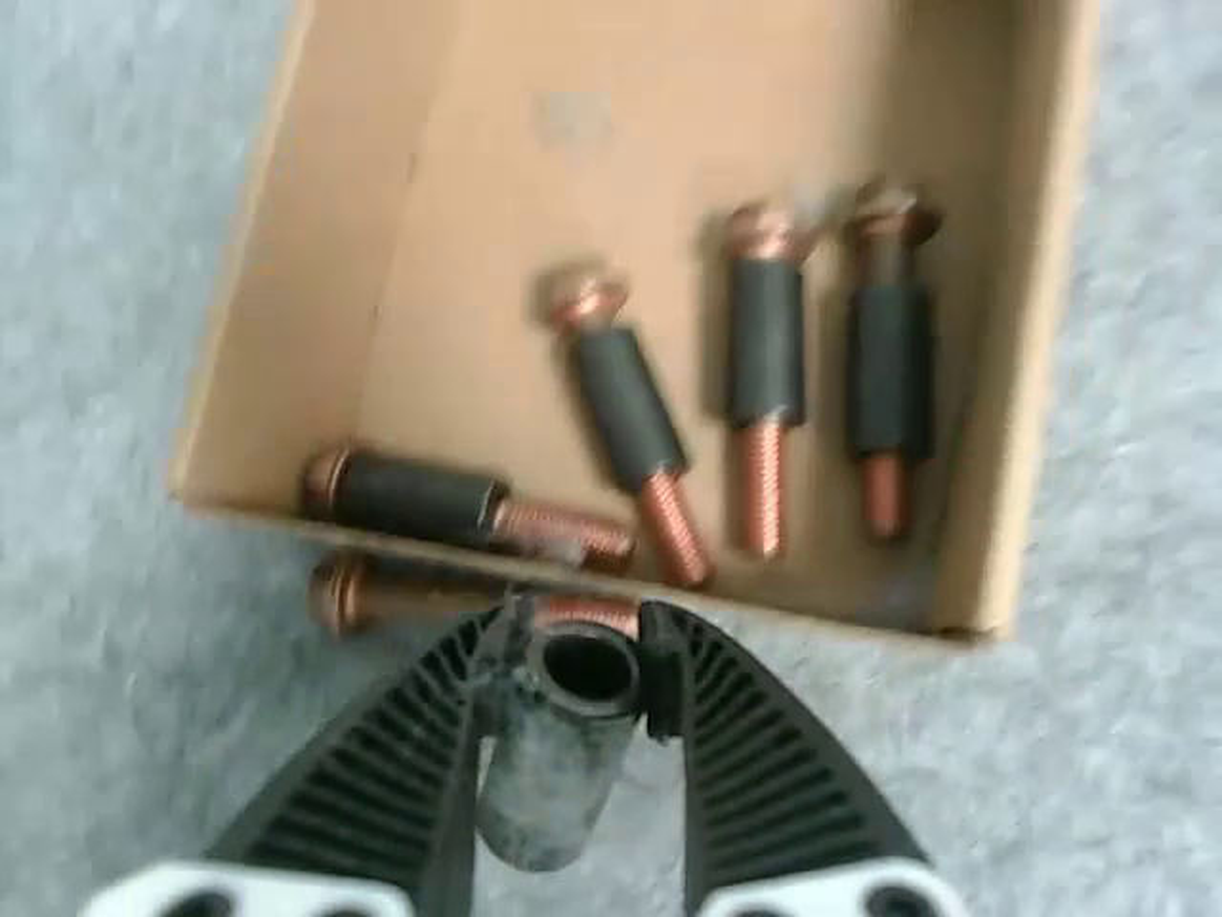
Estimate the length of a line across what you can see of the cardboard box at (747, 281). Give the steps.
True size ≈ 15.0 cm
Endpoints: (243, 214), (1055, 322)
Apparent size = sqrt((1055 - 243)^2 + (322 - 214)^2) = 819 px
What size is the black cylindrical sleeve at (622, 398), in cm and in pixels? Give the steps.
True size ≈ 3.4 cm
Endpoints: (593, 330), (654, 473)
Apparent size = sqrt((654 - 593)^2 + (473 - 330)^2) = 155 px
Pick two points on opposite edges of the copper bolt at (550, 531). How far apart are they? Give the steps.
True size ≈ 3.1 cm
Endpoints: (492, 518), (632, 550)
Apparent size = sqrt((632 - 492)^2 + (550 - 518)^2) = 144 px
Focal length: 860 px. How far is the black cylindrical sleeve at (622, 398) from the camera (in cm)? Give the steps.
Distance = focal length * true size / apparent size = 860 * 3.4 / 155 = 18.9 cm
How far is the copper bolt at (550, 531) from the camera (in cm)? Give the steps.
Distance = focal length * true size / apparent size = 860 * 3.1 / 144 = 18.5 cm
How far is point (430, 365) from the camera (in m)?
0.211
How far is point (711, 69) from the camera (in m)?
0.212
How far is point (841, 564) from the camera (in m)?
0.183
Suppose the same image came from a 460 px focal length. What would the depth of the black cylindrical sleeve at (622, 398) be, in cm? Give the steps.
Distance = focal length * true size / apparent size = 460 * 3.4 / 155 = 10.1 cm
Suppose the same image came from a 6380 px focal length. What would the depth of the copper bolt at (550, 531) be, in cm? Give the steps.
Distance = focal length * true size / apparent size = 6380 * 3.1 / 144 = 137.3 cm
